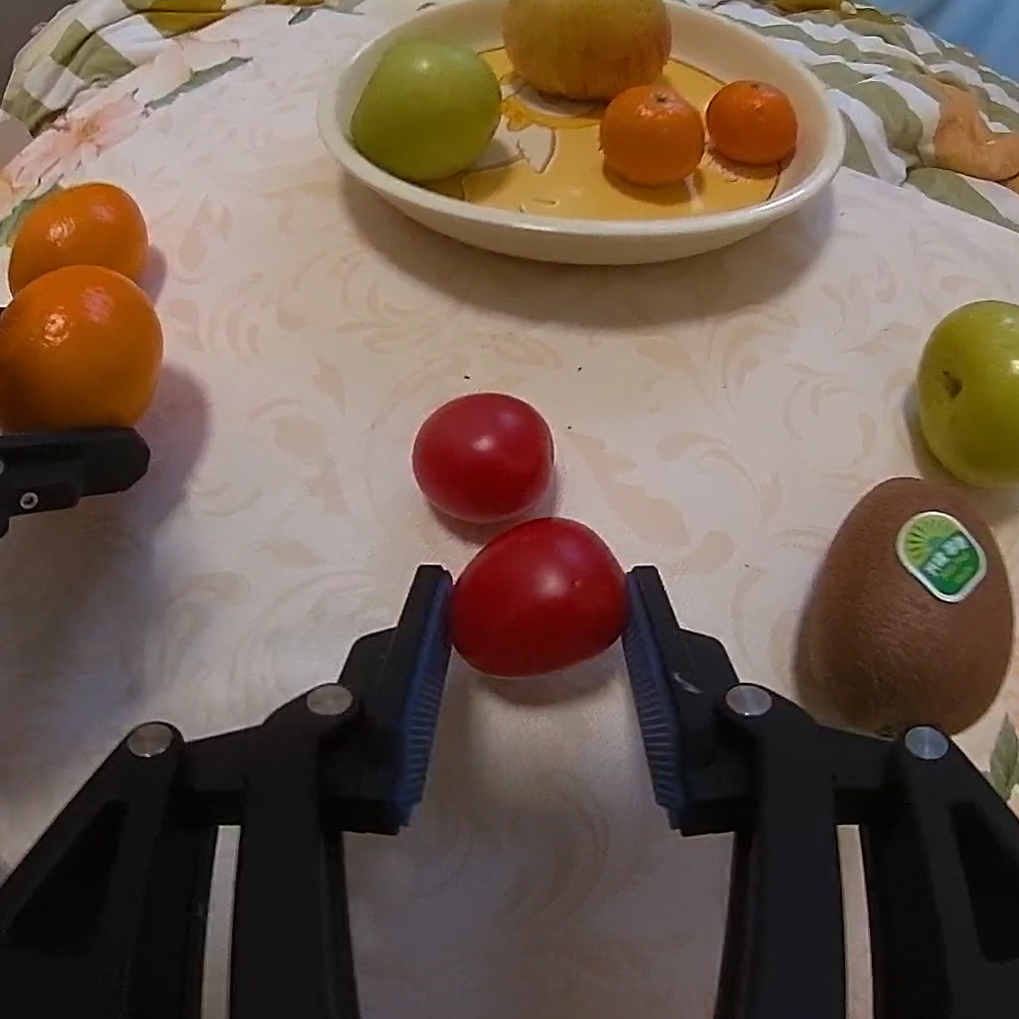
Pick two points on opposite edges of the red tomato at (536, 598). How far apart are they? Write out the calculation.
Real span: about 2.9 cm
Edges: (521, 524), (551, 671)
Span in the image = sqrt((551 - 521)^2 + (671 - 524)^2) = 150 px
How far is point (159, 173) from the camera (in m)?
0.234
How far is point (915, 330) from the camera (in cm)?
18.2
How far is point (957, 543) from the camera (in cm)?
10.3
